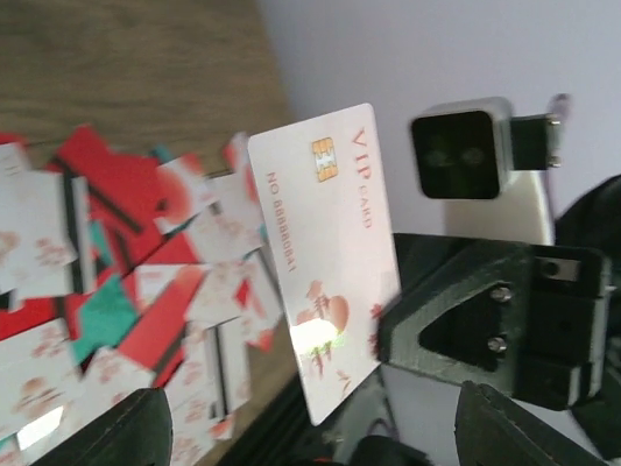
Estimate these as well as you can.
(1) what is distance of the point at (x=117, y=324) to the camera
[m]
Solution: 0.338
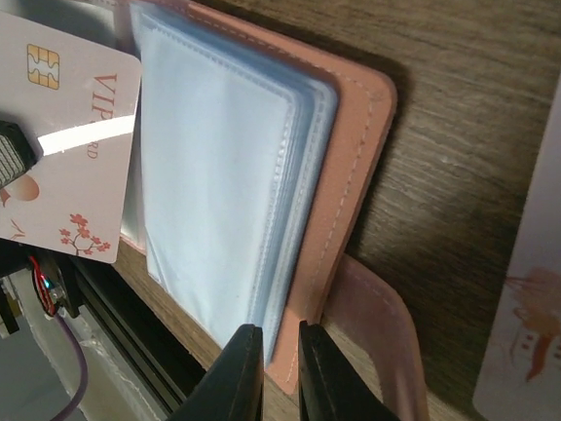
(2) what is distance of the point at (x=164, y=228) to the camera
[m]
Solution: 0.128
